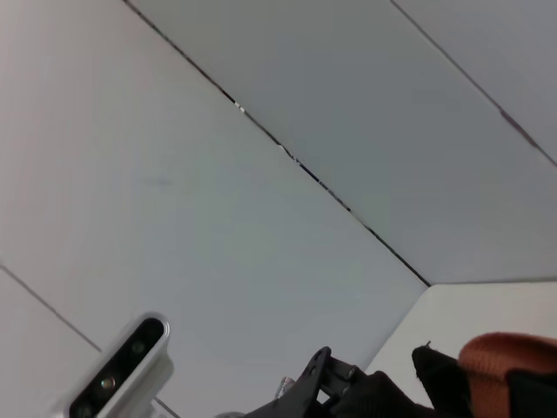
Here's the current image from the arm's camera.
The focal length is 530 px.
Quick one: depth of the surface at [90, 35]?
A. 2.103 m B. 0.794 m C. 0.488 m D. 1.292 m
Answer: B
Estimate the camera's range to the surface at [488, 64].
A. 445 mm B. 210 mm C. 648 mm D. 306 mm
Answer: A
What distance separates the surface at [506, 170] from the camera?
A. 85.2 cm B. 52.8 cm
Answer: B
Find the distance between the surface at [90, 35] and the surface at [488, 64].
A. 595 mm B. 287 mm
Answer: A
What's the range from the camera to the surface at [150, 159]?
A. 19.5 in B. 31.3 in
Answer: B
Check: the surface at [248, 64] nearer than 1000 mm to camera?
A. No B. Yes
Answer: B
